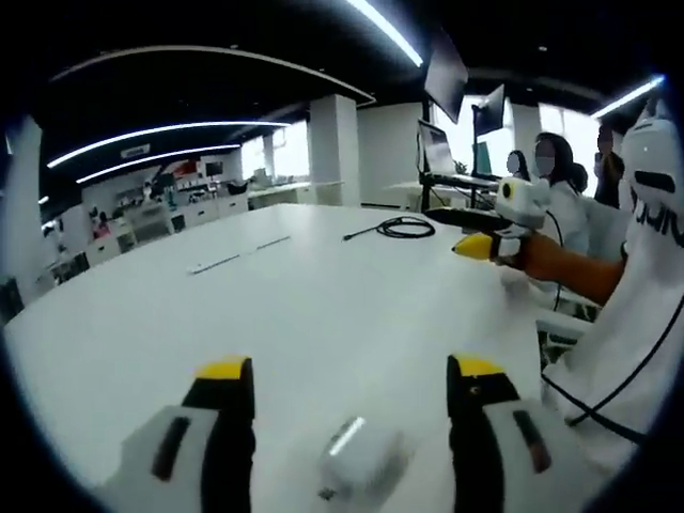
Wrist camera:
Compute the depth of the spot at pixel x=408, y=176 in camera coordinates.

4.774 m, roughly.

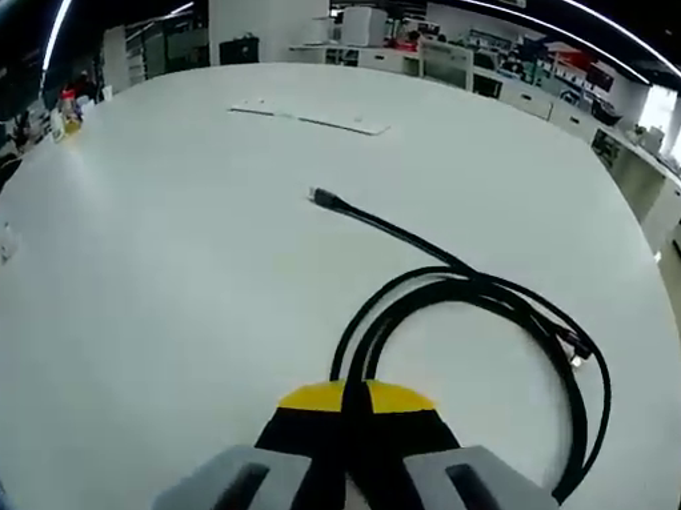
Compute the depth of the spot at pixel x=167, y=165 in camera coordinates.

0.290 m, roughly.

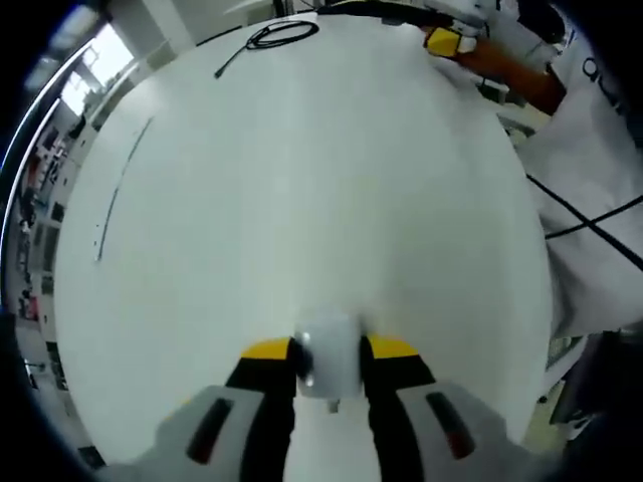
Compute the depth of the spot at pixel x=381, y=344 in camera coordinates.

0.092 m, roughly.

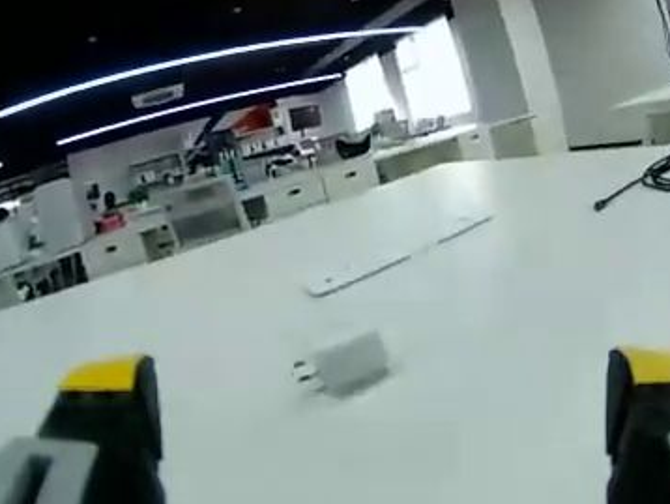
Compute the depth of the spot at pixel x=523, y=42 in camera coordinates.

3.622 m, roughly.

